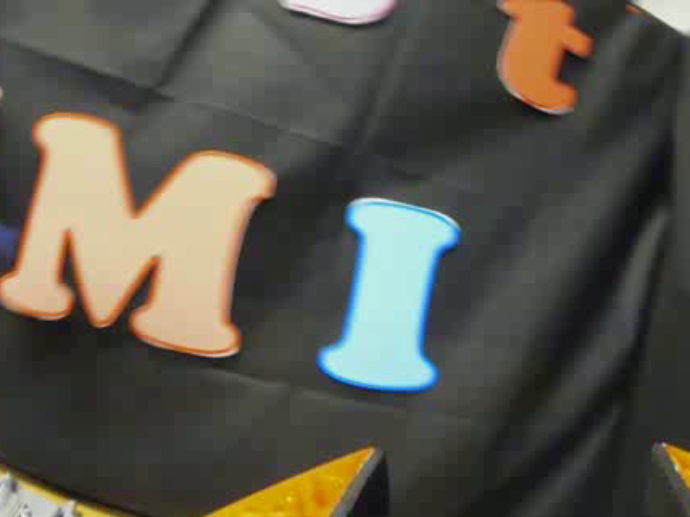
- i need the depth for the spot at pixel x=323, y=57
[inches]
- Around 27.8 inches.
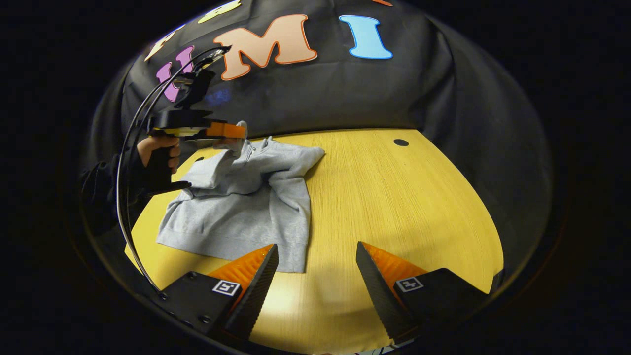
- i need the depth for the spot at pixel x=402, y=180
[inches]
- Around 13.7 inches.
